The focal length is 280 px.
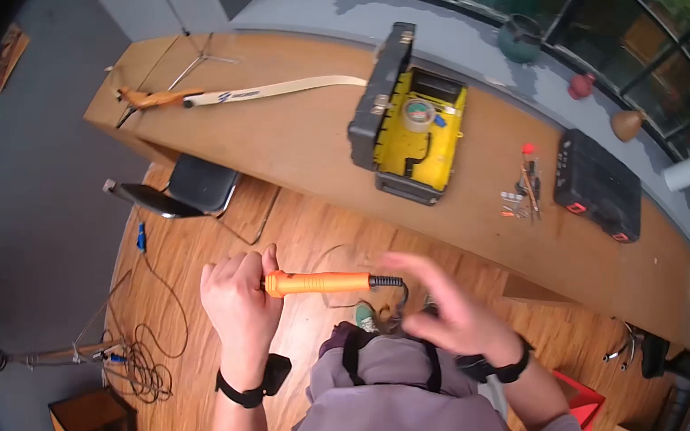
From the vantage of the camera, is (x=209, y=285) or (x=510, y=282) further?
(x=510, y=282)

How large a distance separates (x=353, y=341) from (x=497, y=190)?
57.8 centimetres

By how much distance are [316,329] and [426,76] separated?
4.149 ft

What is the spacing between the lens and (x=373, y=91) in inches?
19.47

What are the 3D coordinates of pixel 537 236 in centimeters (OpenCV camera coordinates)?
(57.7, 5.3, 68.1)

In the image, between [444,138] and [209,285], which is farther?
[444,138]

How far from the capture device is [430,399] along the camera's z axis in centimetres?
30.0

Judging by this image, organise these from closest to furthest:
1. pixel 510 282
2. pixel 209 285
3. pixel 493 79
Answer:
pixel 209 285
pixel 493 79
pixel 510 282

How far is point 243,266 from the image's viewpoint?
0.28m

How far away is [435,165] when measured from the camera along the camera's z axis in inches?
29.28

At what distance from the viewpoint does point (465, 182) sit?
2.445 ft

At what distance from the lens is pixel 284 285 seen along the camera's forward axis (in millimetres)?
261

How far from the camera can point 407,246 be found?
1.45 m

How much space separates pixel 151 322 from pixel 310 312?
1195 millimetres

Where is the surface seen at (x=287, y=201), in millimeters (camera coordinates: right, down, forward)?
(-333, -81, 1574)

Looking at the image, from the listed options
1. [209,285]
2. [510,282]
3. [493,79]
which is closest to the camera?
[209,285]

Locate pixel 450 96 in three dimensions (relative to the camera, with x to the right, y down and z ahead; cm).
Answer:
(31.9, -38.0, 76.3)

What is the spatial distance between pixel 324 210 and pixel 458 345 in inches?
52.57

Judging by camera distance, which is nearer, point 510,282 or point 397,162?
point 397,162

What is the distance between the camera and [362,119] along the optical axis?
0.48 m

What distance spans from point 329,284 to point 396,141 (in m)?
0.59

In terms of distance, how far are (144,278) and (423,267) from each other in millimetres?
1983

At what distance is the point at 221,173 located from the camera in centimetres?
115.5
